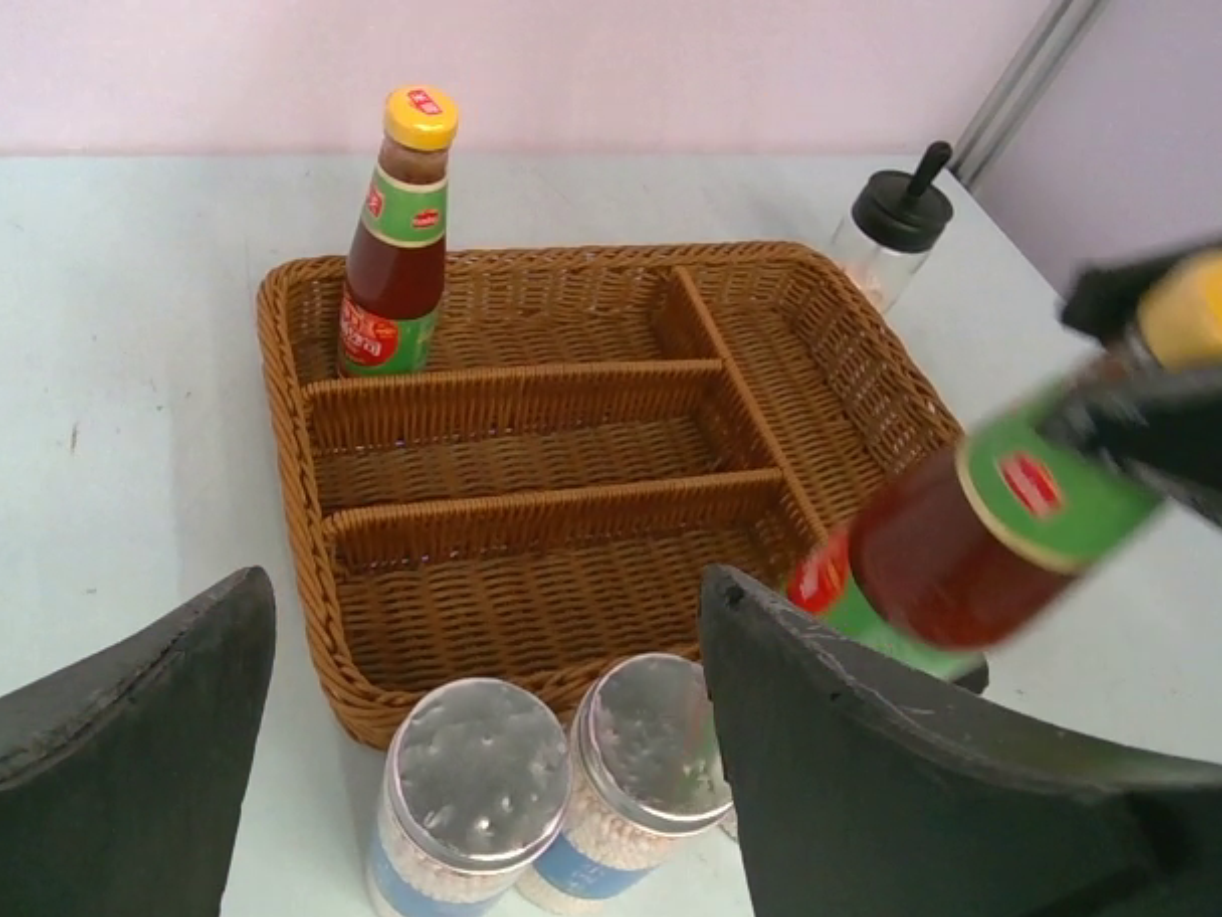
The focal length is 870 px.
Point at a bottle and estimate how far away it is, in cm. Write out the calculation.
Pixel: (392, 292)
Endpoints: (382, 372), (420, 87)
Size in the image = sqrt((420 - 382)**2 + (372 - 87)**2) = 288 px
Actual size ~ 15.1 cm
Depth = focal length * actual size / size in the image = 870 * 15.1 / 288 = 45.6 cm
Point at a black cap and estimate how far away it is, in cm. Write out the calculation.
Pixel: (901, 210)
Endpoints: (879, 171), (949, 218)
Size in the image = sqrt((949 - 879)**2 + (218 - 171)**2) = 84 px
Actual size ~ 5.7 cm
Depth = focal length * actual size / size in the image = 870 * 5.7 / 84 = 59.0 cm
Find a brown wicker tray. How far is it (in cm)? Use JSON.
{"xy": [670, 403], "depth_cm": 54.6}
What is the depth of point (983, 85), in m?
0.807
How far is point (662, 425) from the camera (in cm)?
55.8
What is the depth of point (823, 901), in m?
0.094
